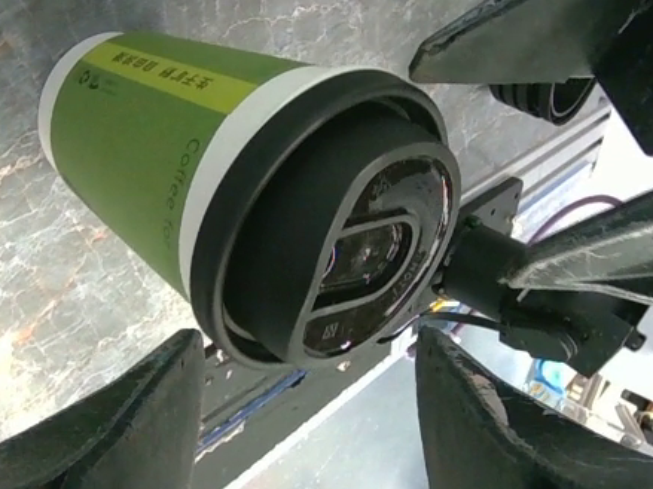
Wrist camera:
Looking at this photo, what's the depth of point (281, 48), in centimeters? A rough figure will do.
29 cm
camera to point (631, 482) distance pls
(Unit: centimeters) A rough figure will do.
6 cm
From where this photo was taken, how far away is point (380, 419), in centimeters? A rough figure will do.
56 cm
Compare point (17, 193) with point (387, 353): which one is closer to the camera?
point (17, 193)
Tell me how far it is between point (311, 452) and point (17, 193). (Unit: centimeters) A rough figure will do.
33 cm
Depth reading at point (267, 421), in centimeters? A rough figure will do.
41 cm
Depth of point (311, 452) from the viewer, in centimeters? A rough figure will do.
48 cm
